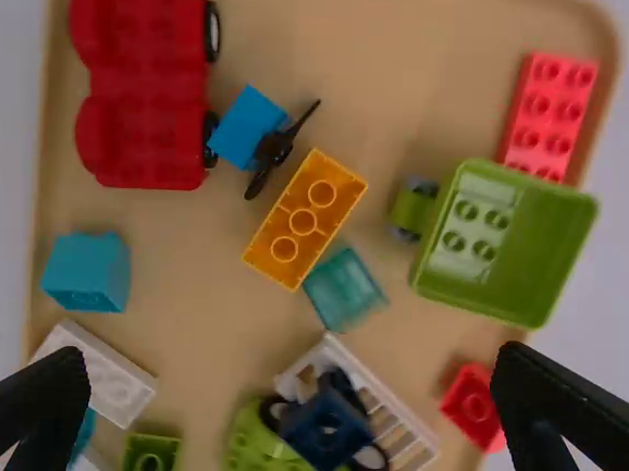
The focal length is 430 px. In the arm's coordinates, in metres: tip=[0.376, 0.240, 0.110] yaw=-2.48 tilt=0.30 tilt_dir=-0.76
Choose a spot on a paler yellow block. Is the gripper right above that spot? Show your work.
Paler yellow block: pixel (322, 193)
Spot straight below the gripper: (302, 246)
Offset right in the picture ≈ 0.010 m
Offset up in the picture ≈ 0.026 m
Picture right, in the arm's axes = (cos(yaw), sin(yaw)) = (cos(-2.48), sin(-2.48)) = (-0.789, -0.614)
Picture up, in the arm's axes = (-sin(yaw), cos(yaw)) = (0.614, -0.789)
Move = offset right · picture right + offset up · picture up = 0.010 · (-0.789, -0.614) + 0.026 · (0.614, -0.789) = (0.008, -0.027) m
New position = tip + move = (0.376, 0.240) + (0.008, -0.027) = (0.384, 0.213) m
Length of the move = √(0.008² + (-0.027)²) = 0.028 m
Lined up (within 0.02 m)? 0.028 ≥ 0.02, so no
